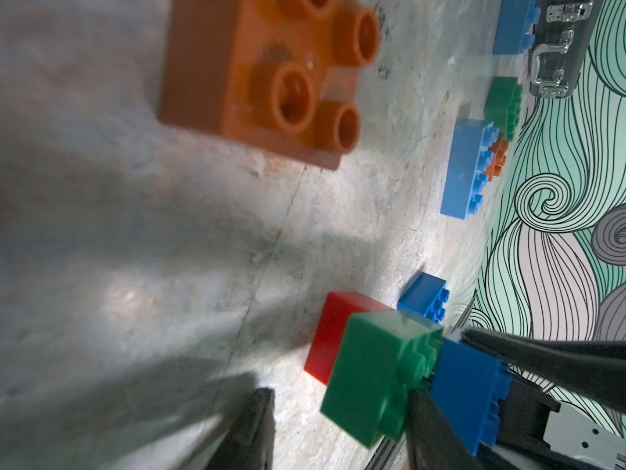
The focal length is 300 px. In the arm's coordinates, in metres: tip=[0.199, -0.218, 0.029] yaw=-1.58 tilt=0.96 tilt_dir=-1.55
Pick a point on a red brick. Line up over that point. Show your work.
Red brick: at (333, 331)
Spot straight below the gripper: (338, 398)
Offset right in the image: about 0.020 m
Offset up in the image: about 0.003 m
Image right, in the arm's axes = (cos(yaw), sin(yaw)) = (cos(-1.58), sin(-1.58)) = (-0.009, -1.000)
Image up, in the arm's axes = (-sin(yaw), cos(yaw)) = (1.000, -0.009)
Move = offset right * image right + offset up * image up = 0.020 * (-0.009, -1.000) + 0.003 * (1.000, -0.009) = (0.003, -0.020) m
Target = tip + move = (0.199, -0.218) + (0.003, -0.020) = (0.202, -0.238) m
Distance to move = sqrt(0.003^2 + (-0.020)^2) = 0.02022 m
Lined up to begin with (within 0.02 m)? 0.02022 >= 0.02, so no
